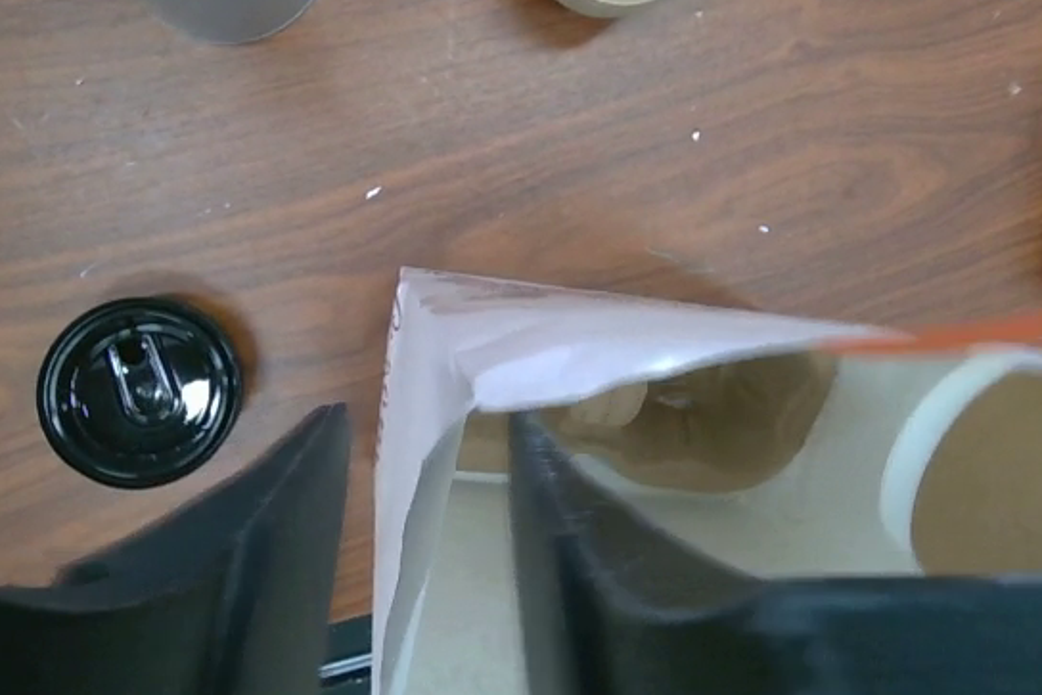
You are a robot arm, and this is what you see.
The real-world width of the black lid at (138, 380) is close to 9.0 cm.
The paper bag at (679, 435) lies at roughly 39.2 cm from the camera.
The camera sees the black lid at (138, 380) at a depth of 36.2 cm.
